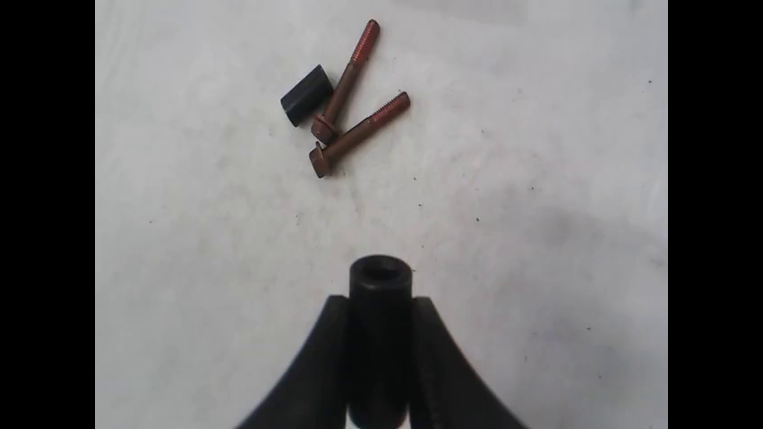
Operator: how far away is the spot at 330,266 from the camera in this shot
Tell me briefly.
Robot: 0.262 m.
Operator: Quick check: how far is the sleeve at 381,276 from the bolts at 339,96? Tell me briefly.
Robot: It comes to 0.181 m.
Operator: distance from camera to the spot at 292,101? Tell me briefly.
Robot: Looks like 0.262 m.
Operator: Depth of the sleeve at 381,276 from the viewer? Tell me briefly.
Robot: 0.104 m or so.
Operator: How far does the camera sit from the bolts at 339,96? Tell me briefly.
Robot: It's roughly 0.265 m from the lens.
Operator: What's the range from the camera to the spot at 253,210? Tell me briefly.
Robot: Somewhere near 0.271 m.
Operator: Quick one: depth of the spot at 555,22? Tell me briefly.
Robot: 0.260 m, roughly.
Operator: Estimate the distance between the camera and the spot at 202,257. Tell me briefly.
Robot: That's 0.273 m.
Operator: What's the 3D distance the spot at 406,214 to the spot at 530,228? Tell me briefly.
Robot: Roughly 0.072 m.
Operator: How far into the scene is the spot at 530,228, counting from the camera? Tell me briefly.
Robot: Looks like 0.253 m.
